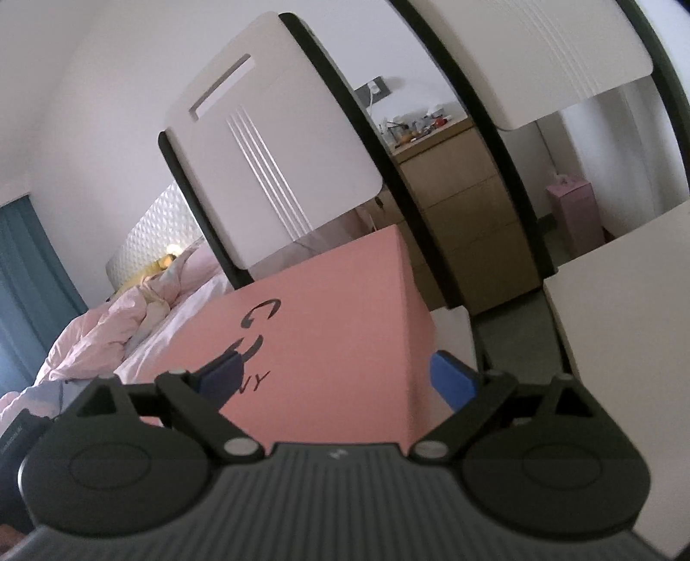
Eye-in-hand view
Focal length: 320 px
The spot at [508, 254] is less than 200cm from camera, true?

yes

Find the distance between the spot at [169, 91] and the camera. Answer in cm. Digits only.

130.5

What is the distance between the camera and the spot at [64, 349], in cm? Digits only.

93.9

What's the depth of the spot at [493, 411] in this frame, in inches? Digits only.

2.6

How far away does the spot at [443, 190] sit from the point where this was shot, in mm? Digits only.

815

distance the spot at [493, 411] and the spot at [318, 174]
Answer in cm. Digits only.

40.6

